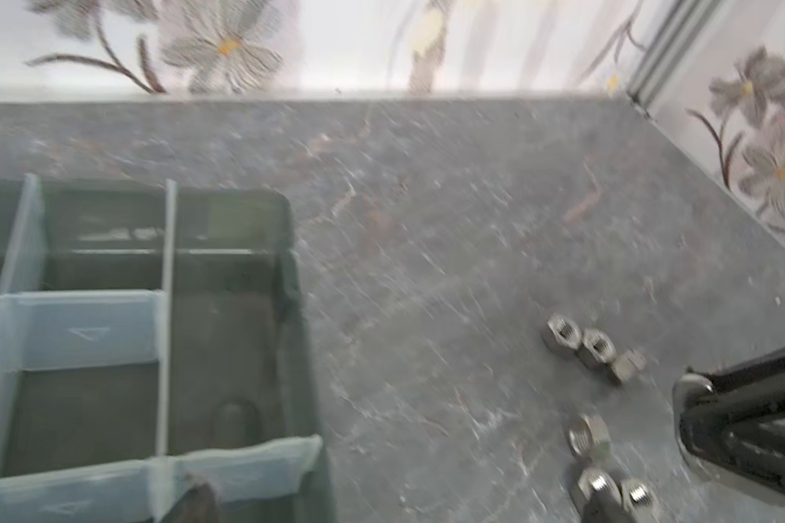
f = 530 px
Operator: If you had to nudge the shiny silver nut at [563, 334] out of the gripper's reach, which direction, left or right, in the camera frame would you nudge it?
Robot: Right
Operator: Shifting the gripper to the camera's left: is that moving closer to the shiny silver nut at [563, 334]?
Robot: No
